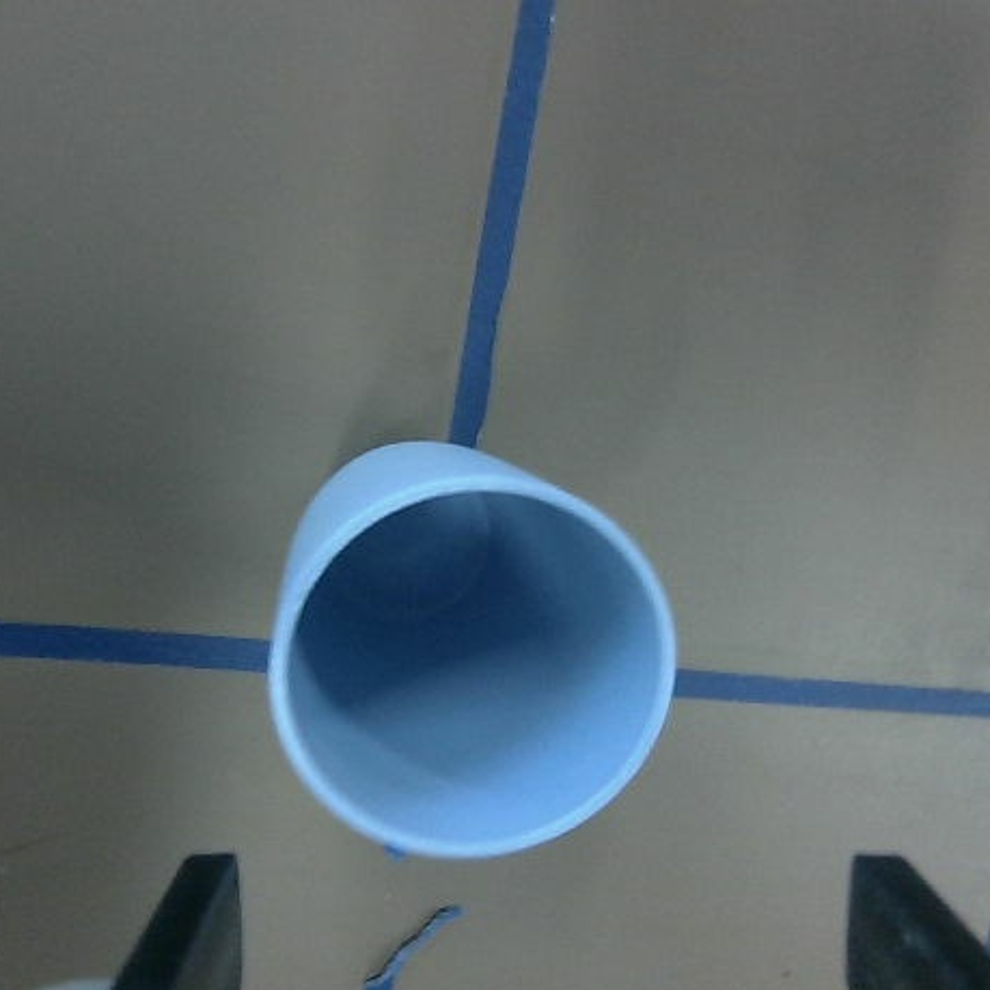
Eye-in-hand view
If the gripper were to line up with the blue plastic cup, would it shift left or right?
Left
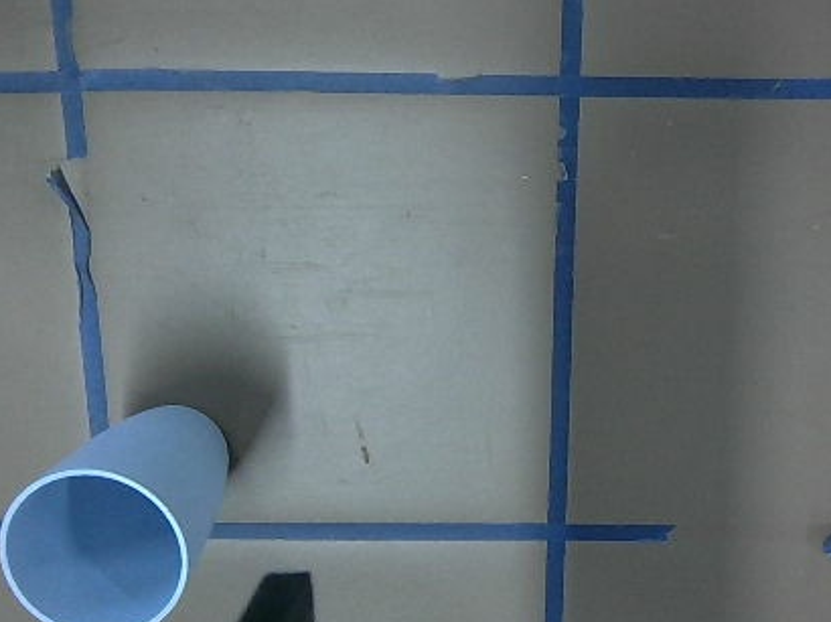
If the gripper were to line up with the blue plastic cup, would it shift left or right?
Left
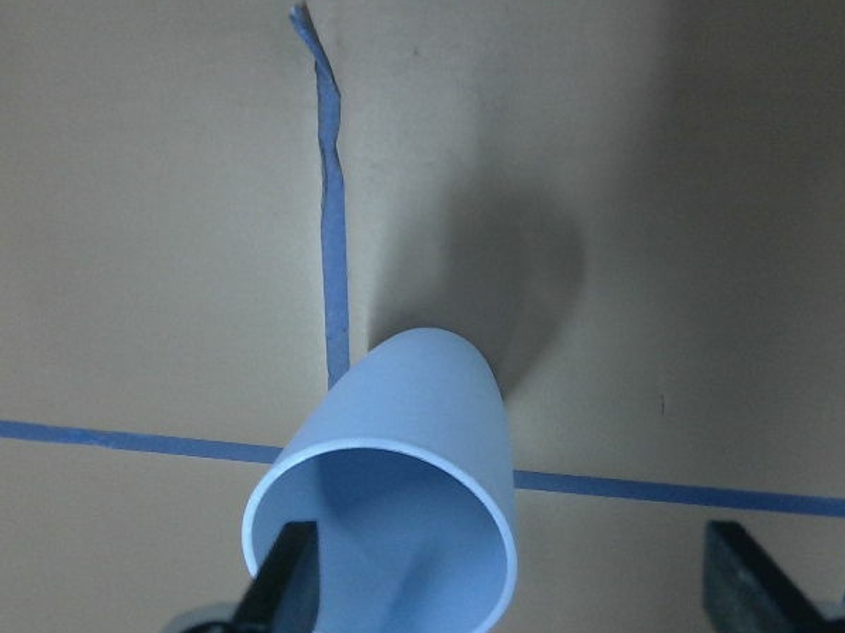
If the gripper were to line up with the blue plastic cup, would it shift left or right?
Left
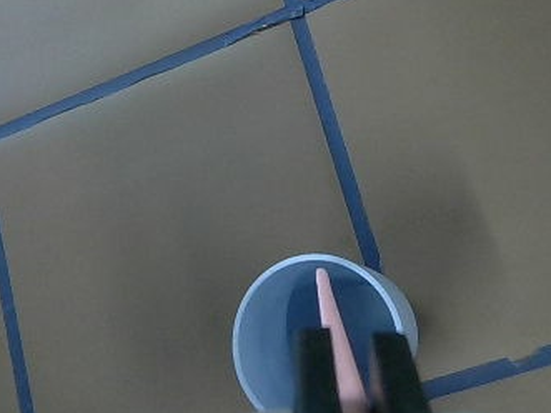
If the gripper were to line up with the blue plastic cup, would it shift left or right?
Left
